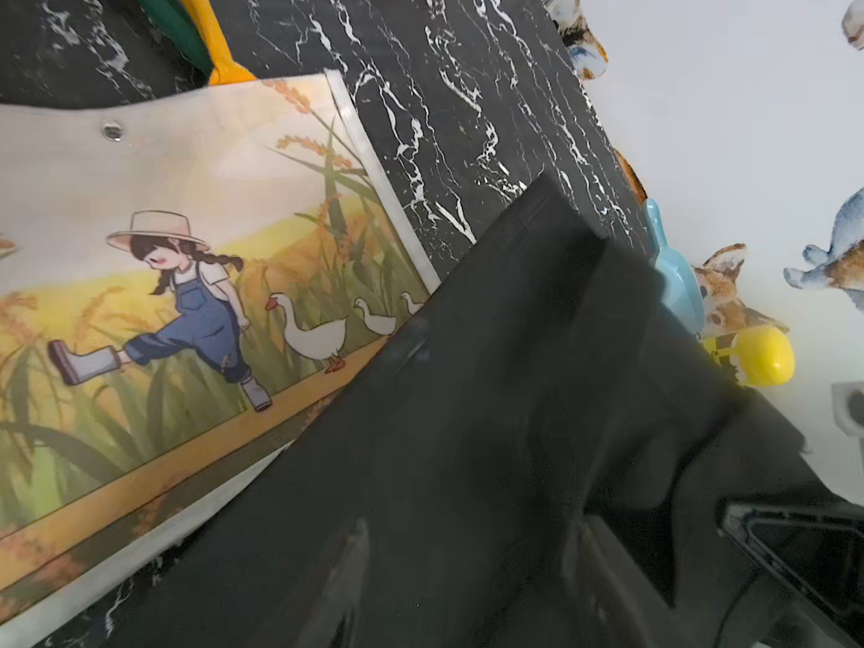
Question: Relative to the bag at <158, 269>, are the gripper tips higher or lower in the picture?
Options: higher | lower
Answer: lower

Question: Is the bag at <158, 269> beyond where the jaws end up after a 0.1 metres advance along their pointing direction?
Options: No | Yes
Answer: Yes

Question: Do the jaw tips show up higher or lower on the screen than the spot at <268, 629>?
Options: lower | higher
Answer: higher

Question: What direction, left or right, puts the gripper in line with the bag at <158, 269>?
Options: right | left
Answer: left

